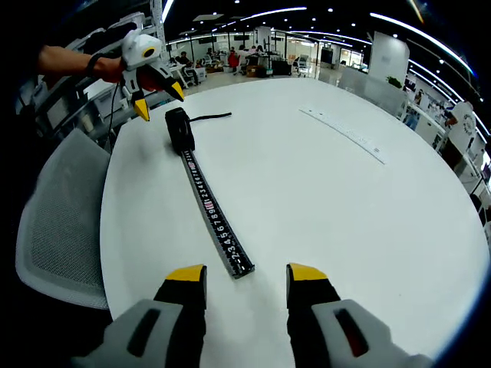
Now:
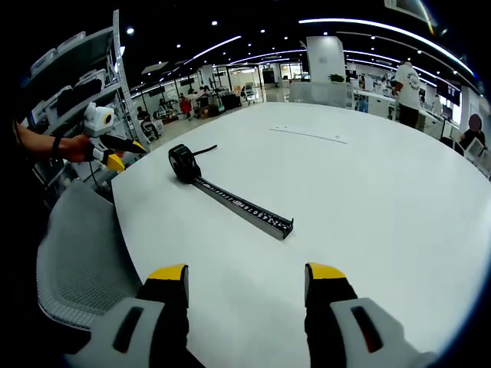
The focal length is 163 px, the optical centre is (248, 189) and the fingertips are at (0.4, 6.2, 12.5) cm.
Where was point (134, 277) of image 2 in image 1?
[98, 253]
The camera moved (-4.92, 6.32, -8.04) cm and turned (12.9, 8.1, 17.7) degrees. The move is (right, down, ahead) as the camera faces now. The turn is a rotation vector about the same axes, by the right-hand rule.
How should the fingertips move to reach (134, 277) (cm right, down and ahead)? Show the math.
Match in image 1: (98, 253)
Lens distortion: too large to triangulate
Depth: about 21.0 cm
Right of the camera: about -20.9 cm
Down from the camera: about 16.2 cm
From the fingertips = (right, down, depth) - fingertips = (-20.9, 16.2, 21.0) - (0.4, 6.2, 12.5) = (-21.3, 10.0, 8.5) cm
If I closed now, would that point be between the fingertips? no
